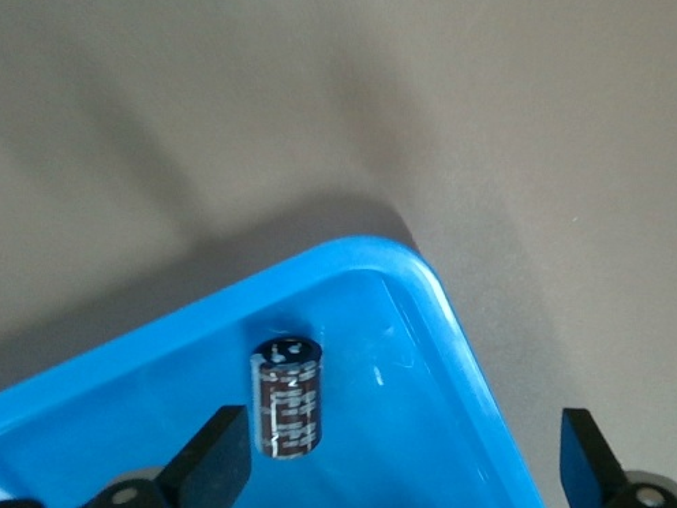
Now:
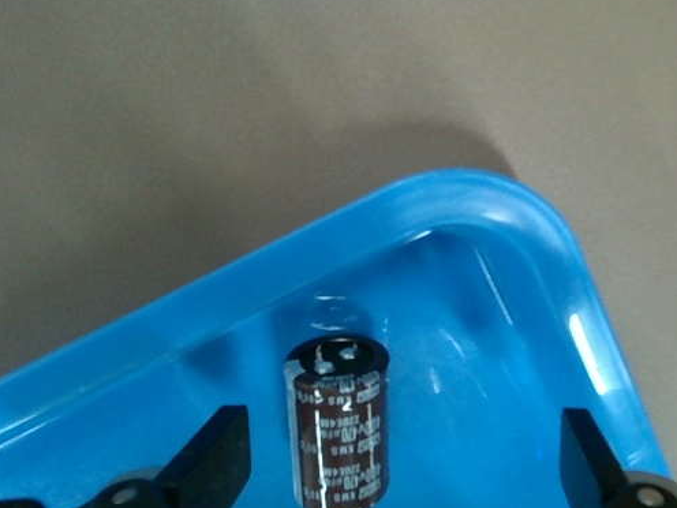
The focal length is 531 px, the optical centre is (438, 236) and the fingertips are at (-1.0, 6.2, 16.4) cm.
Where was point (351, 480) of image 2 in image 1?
[295, 432]
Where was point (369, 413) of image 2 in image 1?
[307, 387]
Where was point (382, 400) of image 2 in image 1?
[317, 380]
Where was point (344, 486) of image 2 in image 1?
[290, 437]
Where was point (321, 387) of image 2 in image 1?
[275, 370]
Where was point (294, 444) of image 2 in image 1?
[257, 409]
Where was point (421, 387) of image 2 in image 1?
[346, 372]
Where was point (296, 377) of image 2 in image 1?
[260, 365]
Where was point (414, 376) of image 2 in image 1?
[341, 364]
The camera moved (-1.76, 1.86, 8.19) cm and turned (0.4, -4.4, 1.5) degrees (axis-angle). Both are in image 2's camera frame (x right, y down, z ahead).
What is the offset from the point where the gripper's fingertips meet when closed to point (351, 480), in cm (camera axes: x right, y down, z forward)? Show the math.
Match in image 1: (295, 432)
Lens distortion: small
Without the rotation = (295, 432) rotated by (-0.4, 4.4, -1.5) degrees = (343, 436)
Parallax in y = 436 − 480 = -44 px
Pixels from centre = 436 − 236 = 200 px
Depth = (focal length × move down − pixels from centre × move ahead) ÷ parallax = (531 × 1.86 − 200 × 8.19) ÷ (-44) = (987.66 − 1638) ÷ (-44) = -650.34 ÷ (-44) = 14.8 cm
Right of the camera = (x − centre x) × depth ÷ focal length = (351 − 438) × 14.8 ÷ 531 = -2.4 cm
Down from the camera = (y − centre y) × depth ÷ focal length = (480 − 236) × 14.8 ÷ 531 = 6.8 cm
Offset = (right, down, depth) − fingertips = (-2.4, 6.8, 14.8) − (-1.0, 6.2, 16.4) = (-1.4, 0.6, -1.6) cm
Between the fingers? yes
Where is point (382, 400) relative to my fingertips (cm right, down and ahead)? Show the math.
Match in image 1: (317, 380)
Lens distortion: small, but the shift is too small to rely on once the turn is undone
Depth ≈ 15.5 cm
Right of the camera = (x − centre x) × depth ÷ focal length = (382 − 438) × 15.5 ÷ 531 = -1.6 cm
Down from the camera = (y − centre y) × depth ÷ focal length = (400 − 236) × 15.5 ÷ 531 = 4.8 cm
Offset = (right, down, depth) − fingertips = (-1.6, 4.8, 15.5) − (-1.0, 6.2, 16.4) = (-0.6, -1.4, -0.9) cm
Between the fingers? maybe
